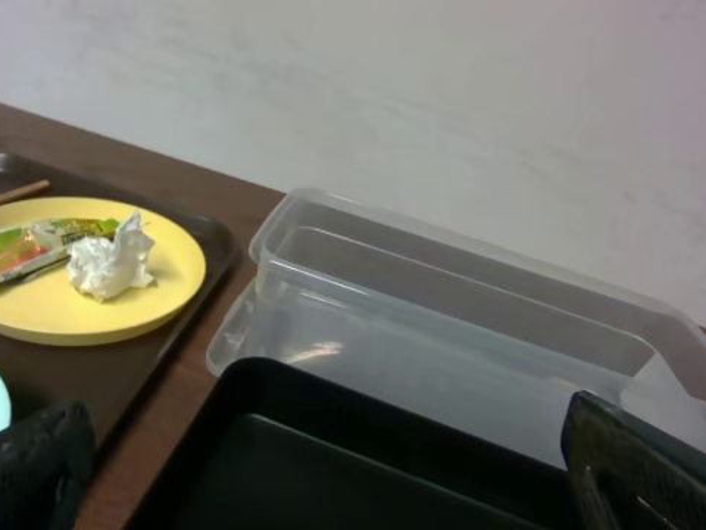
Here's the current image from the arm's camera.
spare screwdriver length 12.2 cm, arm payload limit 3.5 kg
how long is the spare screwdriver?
12.2 cm
How much distance lies between the surface at (615,261) and the spot at pixel (169,280), point to point, in cm? Roughly is fine. Spell it out.
Fifty-one centimetres
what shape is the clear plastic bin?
It's a long rectangular box with rounded corners and an open top.
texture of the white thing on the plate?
Crumpled and wrinkled
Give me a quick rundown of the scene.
A brown tabletop against a pale wall holds a dark tray on the left, with a yellow plate carrying some trash. To the right are an empty clear plastic bin and a black tray in front of it. Dark gripper parts show at the bottom corners.
